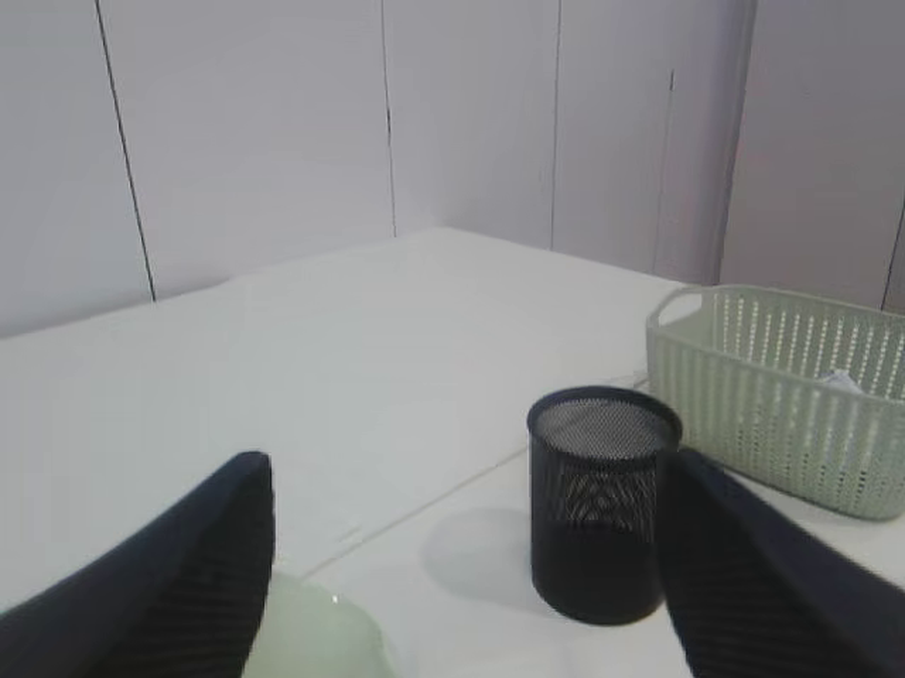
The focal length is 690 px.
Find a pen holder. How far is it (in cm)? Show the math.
Location: (601, 500)
Endpoints: (604, 387), (604, 626)
Apparent size = 626 − 387 = 239 px
Real size ≈ 13.0 cm
Depth = focal length × real size ÷ apparent size = 690 × 13.0 ÷ 239 = 37.5 cm
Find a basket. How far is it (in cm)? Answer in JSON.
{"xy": [785, 389], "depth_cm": 44.7}
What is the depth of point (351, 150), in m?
1.034
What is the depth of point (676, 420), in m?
0.376
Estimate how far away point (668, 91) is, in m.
1.532
